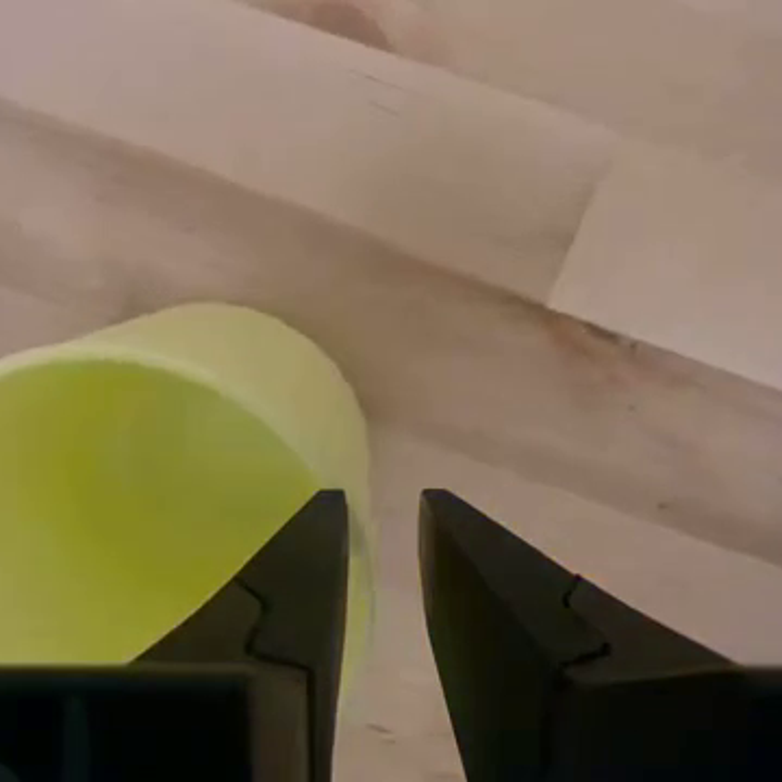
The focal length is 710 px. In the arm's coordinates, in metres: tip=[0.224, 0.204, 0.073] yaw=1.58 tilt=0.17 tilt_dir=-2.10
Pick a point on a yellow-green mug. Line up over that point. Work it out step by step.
Yellow-green mug: pixel (168, 448)
Spot straight below the gripper: (410, 376)
Gap right in the image ≈ -0.066 m
Gap up in the image ≈ -0.020 m
Image right, in the arm's axes = (cos(yaw), sin(yaw)) = (cos(1.58), sin(1.58)) = (-0.009, 1.000)
Image up, in the arm's axes = (-sin(yaw), cos(yaw)) = (-1.000, -0.009)
Move = gap right × image right + gap up × image up = -0.066 × (-0.009, 1.000) + (-0.020) × (-1.000, -0.009) = (0.021, -0.066) m
Target = tip + move = (0.224, 0.204) + (0.021, -0.066) = (0.245, 0.138) m
Distance to move = √(0.021² + (-0.066)²) = 0.069 m
Lined up already (within 0.02 m)? 0.069 ≥ 0.02, so no
